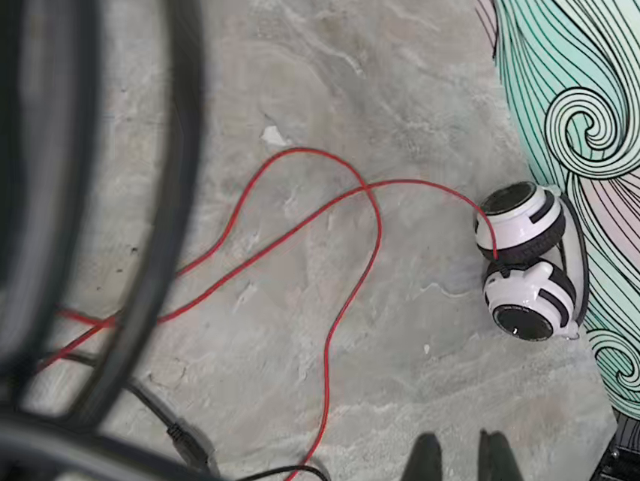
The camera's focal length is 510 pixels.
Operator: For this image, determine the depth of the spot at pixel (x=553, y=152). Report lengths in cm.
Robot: Roughly 60.1 cm.
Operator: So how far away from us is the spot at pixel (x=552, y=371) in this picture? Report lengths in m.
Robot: Roughly 0.627 m.
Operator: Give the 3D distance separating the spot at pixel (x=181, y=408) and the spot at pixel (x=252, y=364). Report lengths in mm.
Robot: Roughly 54 mm.
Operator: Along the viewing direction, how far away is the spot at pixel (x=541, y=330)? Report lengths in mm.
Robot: Roughly 508 mm.
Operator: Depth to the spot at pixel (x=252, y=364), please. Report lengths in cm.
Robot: Roughly 43.9 cm.
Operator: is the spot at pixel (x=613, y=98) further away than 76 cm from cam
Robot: Nope.
